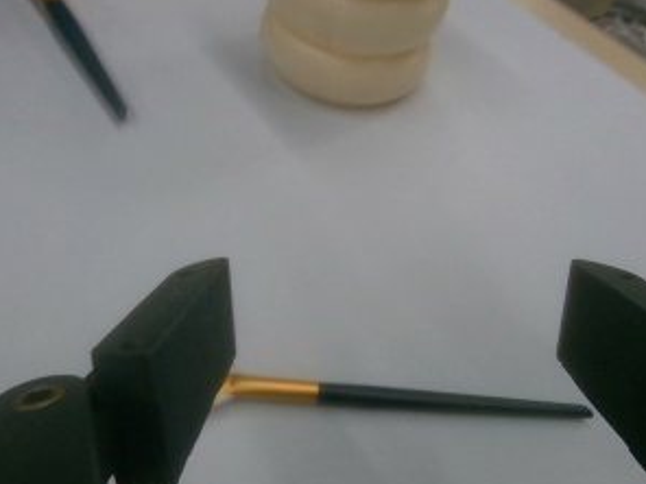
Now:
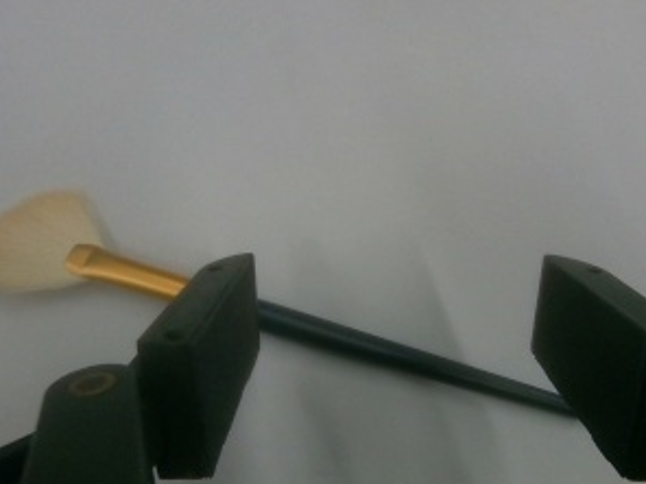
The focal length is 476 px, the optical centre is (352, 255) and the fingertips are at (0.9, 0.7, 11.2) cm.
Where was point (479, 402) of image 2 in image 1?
[493, 423]
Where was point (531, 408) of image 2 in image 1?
[541, 418]
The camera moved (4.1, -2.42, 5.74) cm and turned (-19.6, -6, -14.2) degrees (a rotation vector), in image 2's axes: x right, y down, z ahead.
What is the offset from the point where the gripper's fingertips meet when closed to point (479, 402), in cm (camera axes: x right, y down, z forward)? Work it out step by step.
Same point in image 1: (493, 423)
Lens distortion: small
With the camera's turn undone = (493, 423) rotated by (19.6, 6, 14.2) degrees = (512, 291)
Shift in y = 291 - 402 = -111 px
Pixels from centre = 291 - 255 = 36 px
Depth = (focal length × move down - pixels from centre × move ahead) / shift = (476 × (-2.42) - 36 × 5.74) / (-111) = (-1151.92 - 206.64) / (-111) = -1358.56 / (-111) = 12.2 cm
Right of the camera = (x - centre x) × depth / focal length = (479 - 352) × 12.2 / 476 = 3.3 cm
Down from the camera = (y - centre y) × depth / focal length = (402 - 255) × 12.2 / 476 = 3.8 cm
Offset = (right, down, depth) - fingertips = (3.3, 3.8, 12.2) - (0.9, 0.7, 11.2) = (2.4, 3.1, 1.0) cm
Between the fingers? no
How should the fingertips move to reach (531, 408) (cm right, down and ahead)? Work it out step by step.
Same point in image 1: (541, 418)
Lens distortion: small
With the camera's turn undone = (541, 418) rotated by (19.6, 6, 14.2) degrees = (560, 299)
Shift in y = 299 - 408 = -109 px
Pixels from centre = 299 - 255 = 44 px
Depth = (focal length × move down - pixels from centre × move ahead) / shift = (476 × (-2.42) - 44 × 5.74) / (-109) = (-1151.92 - 252.56) / (-109) = -1404.48 / (-109) = 12.9 cm
Right of the camera = (x - centre x) × depth / focal length = (531 - 352) × 12.9 / 476 = 4.9 cm
Down from the camera = (y - centre y) × depth / focal length = (408 - 255) × 12.9 / 476 = 4.1 cm
Offset = (right, down, depth) - fingertips = (4.9, 4.1, 12.9) - (0.9, 0.7, 11.2) = (4.0, 3.4, 1.7) cm
Between the fingers? no
